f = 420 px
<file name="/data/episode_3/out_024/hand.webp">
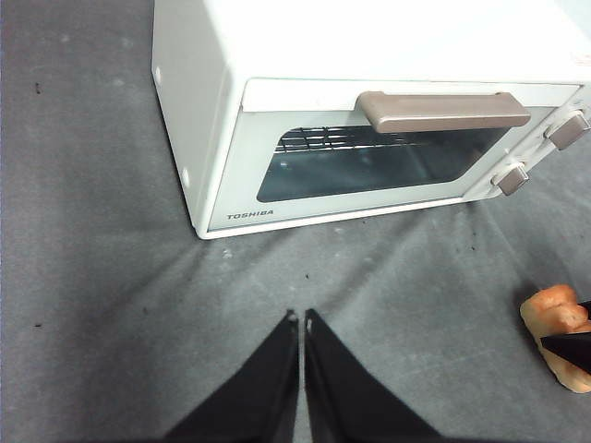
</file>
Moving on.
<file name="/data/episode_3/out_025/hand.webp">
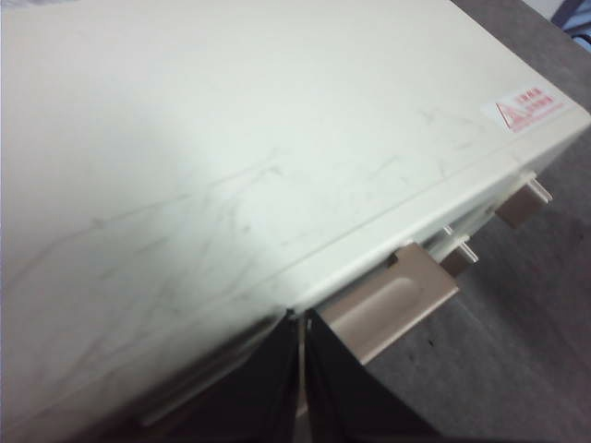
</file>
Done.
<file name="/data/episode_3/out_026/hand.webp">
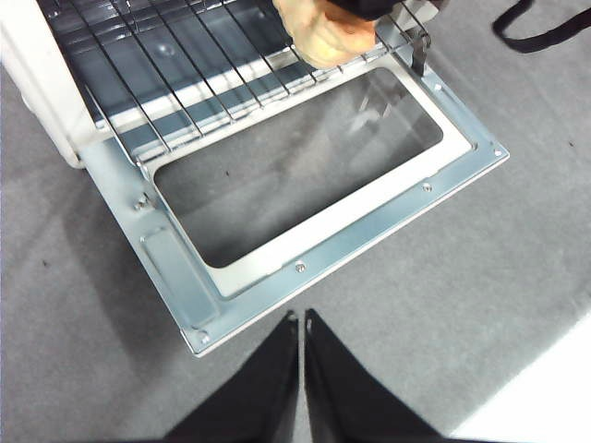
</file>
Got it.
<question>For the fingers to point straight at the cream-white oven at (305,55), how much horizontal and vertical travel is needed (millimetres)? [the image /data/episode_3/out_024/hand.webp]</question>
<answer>right: 1, up: 77</answer>
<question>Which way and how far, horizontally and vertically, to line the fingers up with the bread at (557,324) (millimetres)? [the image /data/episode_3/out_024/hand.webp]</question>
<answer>right: 253, down: 170</answer>
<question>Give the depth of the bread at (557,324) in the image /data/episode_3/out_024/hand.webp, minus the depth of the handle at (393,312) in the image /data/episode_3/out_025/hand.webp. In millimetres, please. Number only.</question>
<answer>267</answer>
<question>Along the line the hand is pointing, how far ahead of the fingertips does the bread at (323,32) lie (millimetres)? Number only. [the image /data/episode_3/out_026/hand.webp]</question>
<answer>199</answer>
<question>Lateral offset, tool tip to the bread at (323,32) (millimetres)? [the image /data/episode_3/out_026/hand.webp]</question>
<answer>right: 14</answer>
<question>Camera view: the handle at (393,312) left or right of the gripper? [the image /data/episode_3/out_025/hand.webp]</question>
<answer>right</answer>
